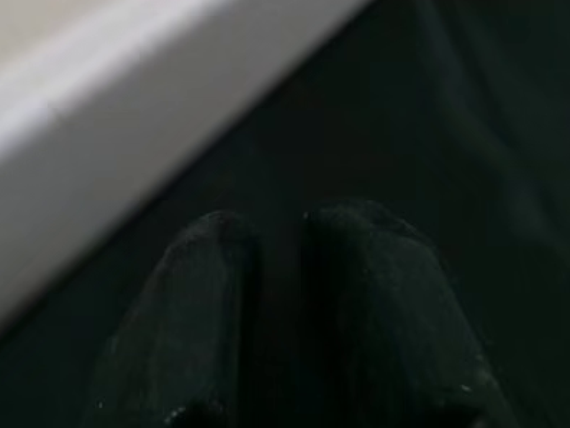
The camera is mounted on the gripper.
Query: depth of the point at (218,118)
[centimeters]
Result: Around 12.4 cm.
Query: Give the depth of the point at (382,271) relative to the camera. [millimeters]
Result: Maybe 72 mm.
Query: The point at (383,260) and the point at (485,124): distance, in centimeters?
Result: Somewhere around 10.0 cm.
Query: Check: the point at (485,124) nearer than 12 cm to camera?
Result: no
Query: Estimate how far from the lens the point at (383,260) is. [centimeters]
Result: Roughly 7.3 cm from the viewpoint.
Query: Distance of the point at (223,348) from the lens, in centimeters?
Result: I'd say 6.3 cm.
